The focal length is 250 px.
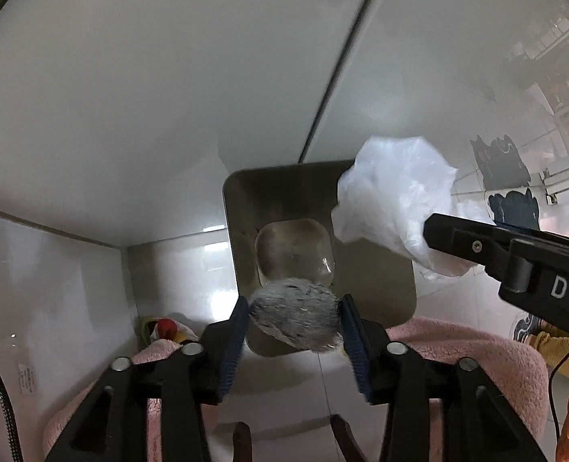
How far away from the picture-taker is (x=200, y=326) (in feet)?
1.757

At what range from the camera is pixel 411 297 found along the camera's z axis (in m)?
0.248

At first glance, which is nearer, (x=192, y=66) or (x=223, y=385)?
(x=223, y=385)

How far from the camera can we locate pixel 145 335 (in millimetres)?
499

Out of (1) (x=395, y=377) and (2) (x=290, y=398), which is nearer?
(1) (x=395, y=377)

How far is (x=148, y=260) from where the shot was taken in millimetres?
540

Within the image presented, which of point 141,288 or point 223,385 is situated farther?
point 141,288

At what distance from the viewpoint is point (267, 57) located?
109 millimetres

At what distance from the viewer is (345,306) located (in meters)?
0.107

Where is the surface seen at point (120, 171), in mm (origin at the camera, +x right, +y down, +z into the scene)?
(-149, -55, 187)

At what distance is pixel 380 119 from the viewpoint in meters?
0.186

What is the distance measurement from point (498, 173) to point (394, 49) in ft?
1.812

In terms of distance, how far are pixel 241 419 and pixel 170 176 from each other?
24.46 inches

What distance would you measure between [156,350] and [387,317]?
0.391 m

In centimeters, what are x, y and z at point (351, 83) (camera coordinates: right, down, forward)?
(4.3, -9.7, 13.8)

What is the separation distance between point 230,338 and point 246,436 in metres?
0.606

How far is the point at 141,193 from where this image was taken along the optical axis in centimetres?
24.9
